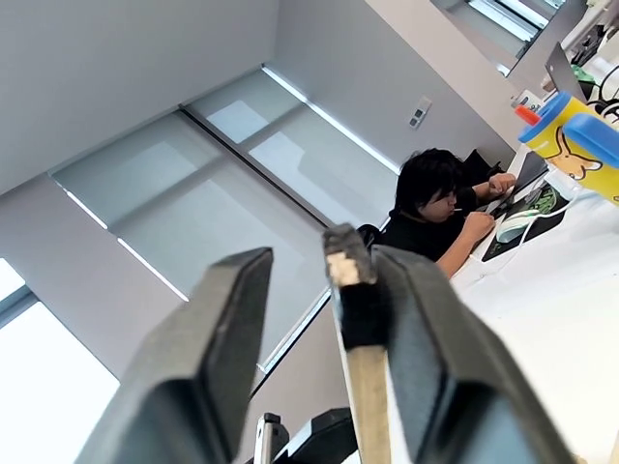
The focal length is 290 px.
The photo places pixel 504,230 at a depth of 74.6 cm.
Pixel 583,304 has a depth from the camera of 40.3 cm.
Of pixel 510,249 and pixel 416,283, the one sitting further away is pixel 510,249.
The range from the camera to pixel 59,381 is 151.0 cm.
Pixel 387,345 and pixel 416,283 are 2.4 cm apart.
